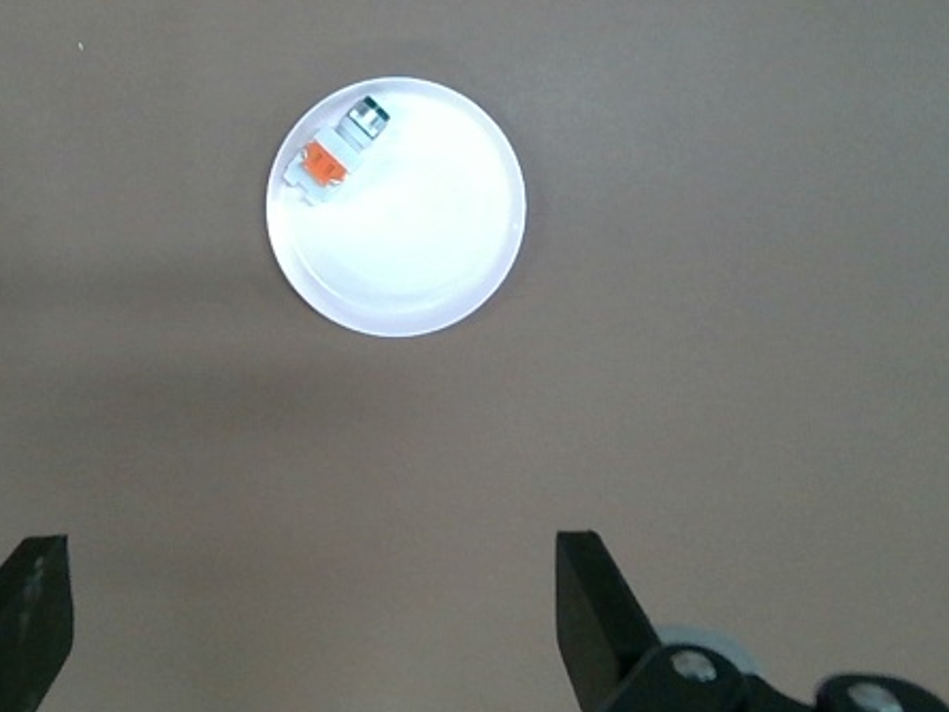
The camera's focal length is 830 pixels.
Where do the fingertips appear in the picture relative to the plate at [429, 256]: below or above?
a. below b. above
a
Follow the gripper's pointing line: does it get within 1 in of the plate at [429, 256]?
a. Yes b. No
b
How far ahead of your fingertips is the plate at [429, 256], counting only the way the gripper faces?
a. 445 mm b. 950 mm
a
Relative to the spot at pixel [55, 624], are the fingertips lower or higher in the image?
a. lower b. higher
b
